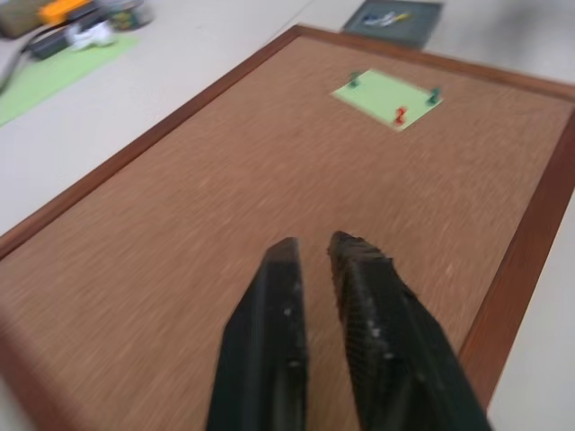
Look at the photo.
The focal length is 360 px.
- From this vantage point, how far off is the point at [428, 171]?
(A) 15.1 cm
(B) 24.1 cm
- B
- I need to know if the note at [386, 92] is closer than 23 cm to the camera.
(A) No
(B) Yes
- A
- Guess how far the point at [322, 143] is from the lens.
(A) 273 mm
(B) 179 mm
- A
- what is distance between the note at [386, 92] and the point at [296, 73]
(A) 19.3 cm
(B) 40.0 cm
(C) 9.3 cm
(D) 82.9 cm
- C
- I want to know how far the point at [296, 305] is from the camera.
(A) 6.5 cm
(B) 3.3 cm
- A
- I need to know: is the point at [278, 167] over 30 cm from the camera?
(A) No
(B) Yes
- A
